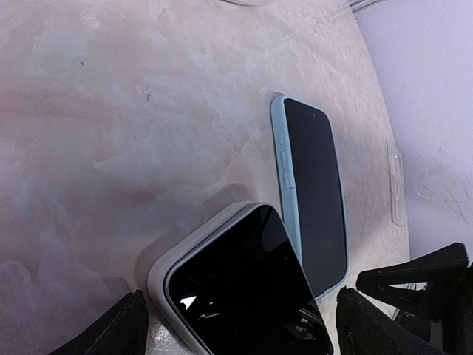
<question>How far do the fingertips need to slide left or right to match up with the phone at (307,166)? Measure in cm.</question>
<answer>5.0 cm to the right.</answer>
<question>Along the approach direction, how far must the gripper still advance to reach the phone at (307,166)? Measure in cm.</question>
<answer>About 10.6 cm.</answer>
